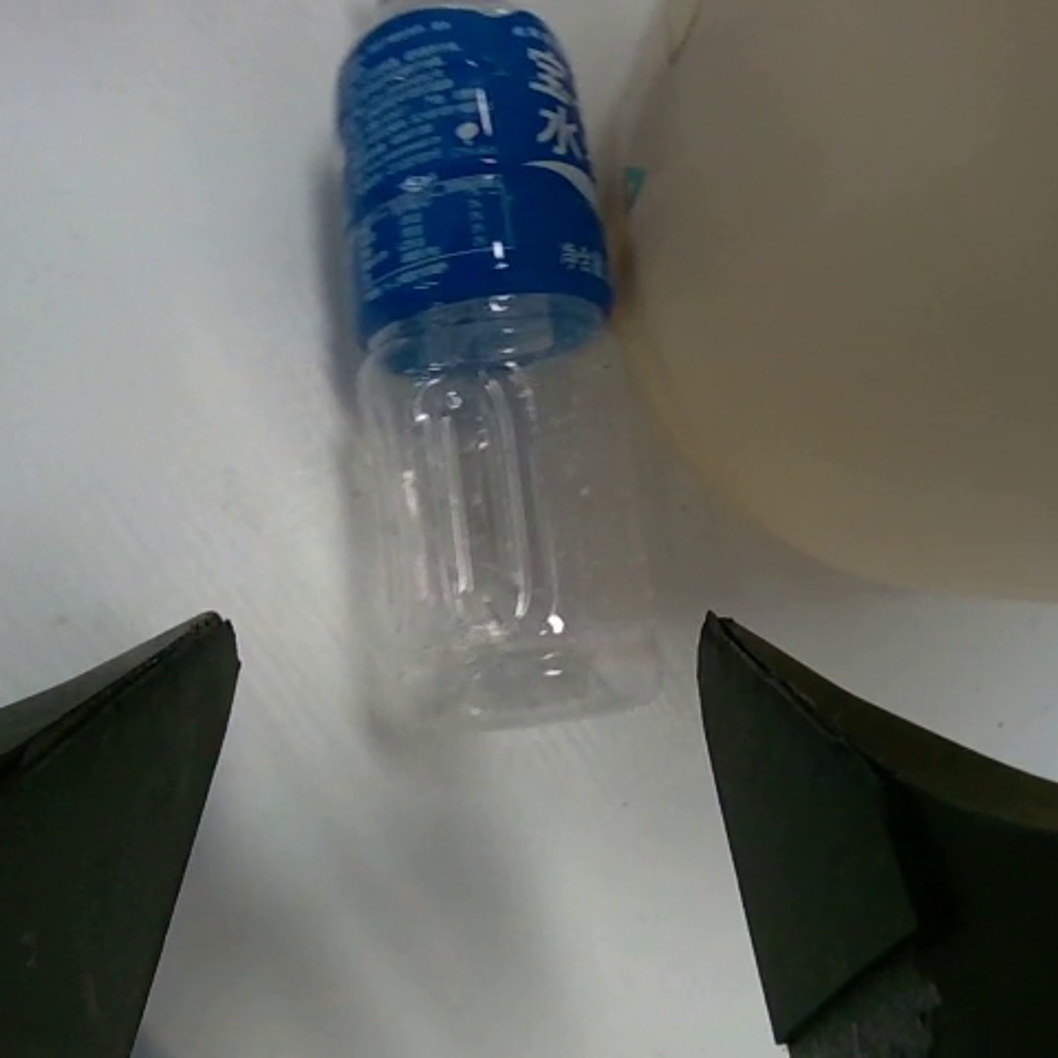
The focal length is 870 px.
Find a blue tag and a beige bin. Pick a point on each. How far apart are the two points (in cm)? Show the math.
Blue tag: pixel (468, 170), depth ≈ 19.0 cm
Beige bin: pixel (913, 325), depth ≈ 13.6 cm
Difference across the image ≈ 8.7 cm
Depth difference = 19.0 - 13.6 = 5.4 cm
Total distance = √(difference across the image² + depth difference²) = √(8.7² + 5.4²) = 10.2 cm
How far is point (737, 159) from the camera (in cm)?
15.8
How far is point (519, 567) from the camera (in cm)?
24.2
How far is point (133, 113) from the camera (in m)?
0.23
